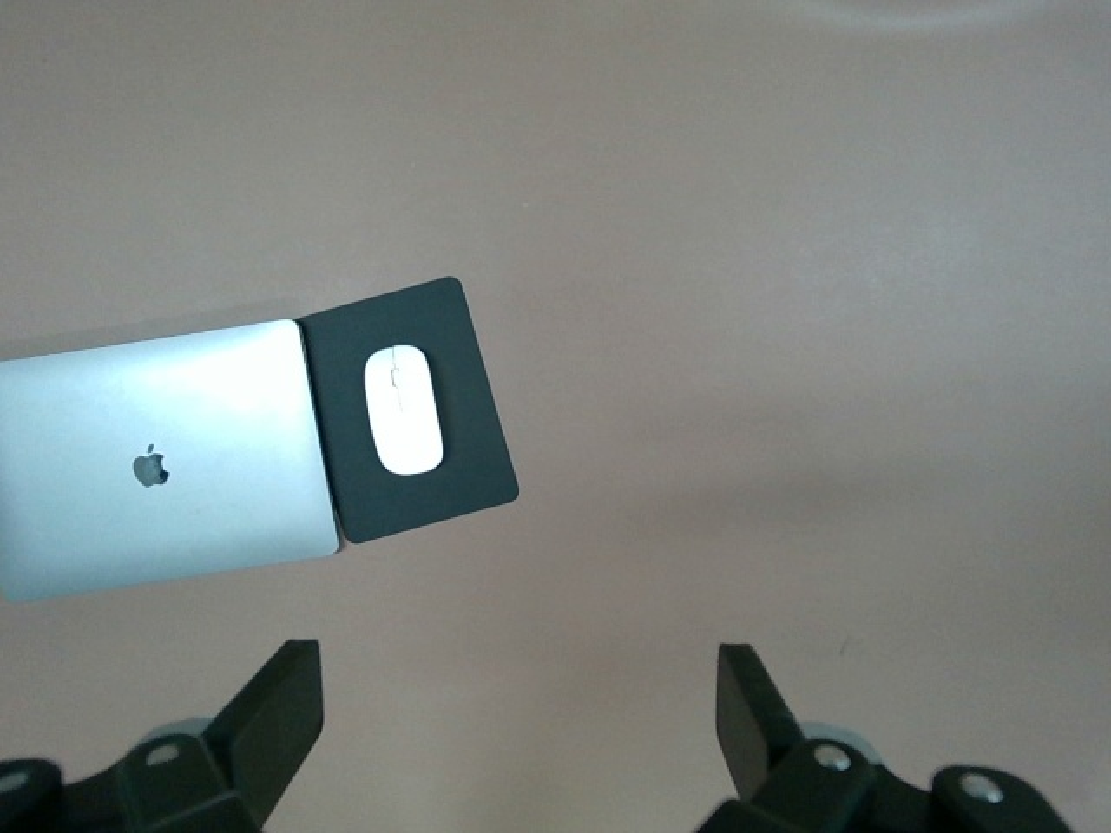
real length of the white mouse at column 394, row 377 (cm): 11.2
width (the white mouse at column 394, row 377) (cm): 5.8
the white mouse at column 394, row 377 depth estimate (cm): 58.1
